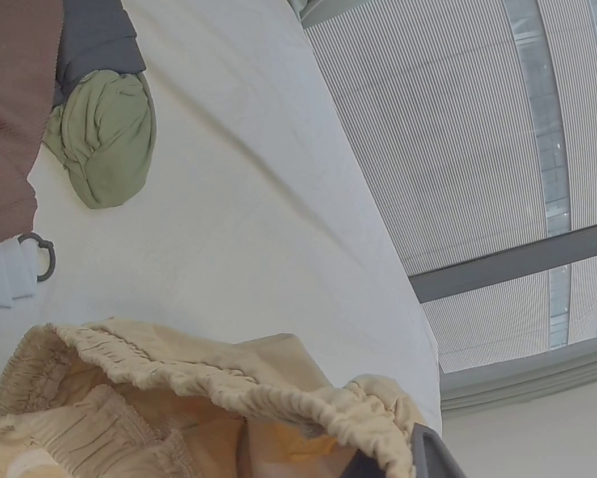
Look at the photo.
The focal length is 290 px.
Prompt: How far does the camera sit from the spot at pixel (x=458, y=267)?
Response: 1347 millimetres

Prompt: The spot at pixel (x=591, y=114) is how far from the camera?
Response: 791 millimetres

Prompt: What's the camera's distance to the spot at pixel (x=381, y=275)?
Response: 939 millimetres

Prompt: Depth check: is the spot at pixel (x=310, y=50) in front of the spot at pixel (x=574, y=370) from the camera's point of view?
Response: yes

Prompt: What depth would a depth sensor at the camera report for the spot at pixel (x=515, y=266)?
Response: 1158 millimetres

Prompt: What's the depth of the spot at pixel (x=577, y=231) in this frame?
Response: 1042 millimetres

